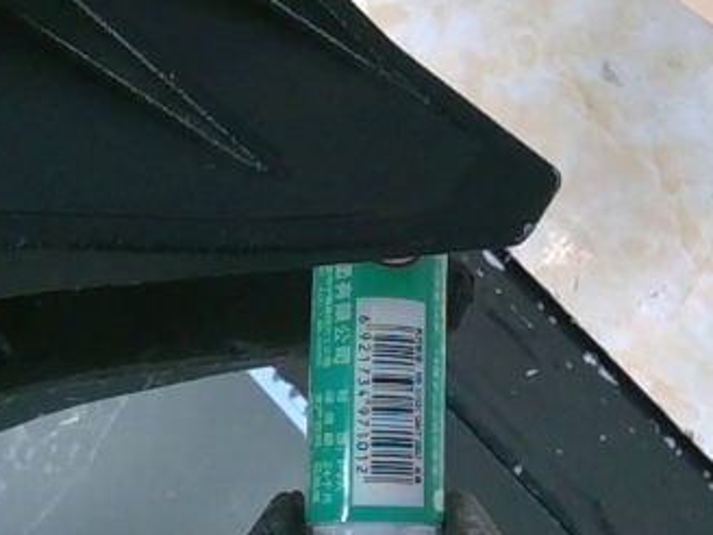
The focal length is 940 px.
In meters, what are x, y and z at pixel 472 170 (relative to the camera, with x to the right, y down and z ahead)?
(0.015, -0.012, 0.119)

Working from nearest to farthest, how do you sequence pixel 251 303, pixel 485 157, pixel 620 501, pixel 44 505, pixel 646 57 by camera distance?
pixel 485 157, pixel 251 303, pixel 646 57, pixel 620 501, pixel 44 505

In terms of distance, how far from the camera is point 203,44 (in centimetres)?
11.8

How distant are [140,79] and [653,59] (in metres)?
0.282

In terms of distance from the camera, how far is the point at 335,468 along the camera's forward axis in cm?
12.2

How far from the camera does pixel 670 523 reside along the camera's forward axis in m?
0.370

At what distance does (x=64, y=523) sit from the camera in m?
0.487

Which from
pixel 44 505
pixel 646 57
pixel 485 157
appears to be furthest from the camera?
pixel 44 505

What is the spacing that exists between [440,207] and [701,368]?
278mm

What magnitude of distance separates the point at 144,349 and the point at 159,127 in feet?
0.161

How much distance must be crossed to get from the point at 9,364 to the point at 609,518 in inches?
11.70

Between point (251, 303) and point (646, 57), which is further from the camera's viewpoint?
point (646, 57)

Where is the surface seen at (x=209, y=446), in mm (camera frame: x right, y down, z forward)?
(-72, 89, 462)

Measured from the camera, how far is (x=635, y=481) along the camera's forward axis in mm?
375

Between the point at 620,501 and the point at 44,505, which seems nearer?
the point at 620,501

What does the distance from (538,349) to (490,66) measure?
4.56 inches

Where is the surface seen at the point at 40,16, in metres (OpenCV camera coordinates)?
(-0.036, -0.028, 0.113)

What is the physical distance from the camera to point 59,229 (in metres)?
0.102

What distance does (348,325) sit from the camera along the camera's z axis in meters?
0.127

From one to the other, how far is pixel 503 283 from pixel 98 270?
0.976 feet

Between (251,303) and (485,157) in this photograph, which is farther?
(251,303)

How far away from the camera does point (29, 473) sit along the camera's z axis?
0.494 meters

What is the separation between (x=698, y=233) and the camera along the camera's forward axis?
354 mm
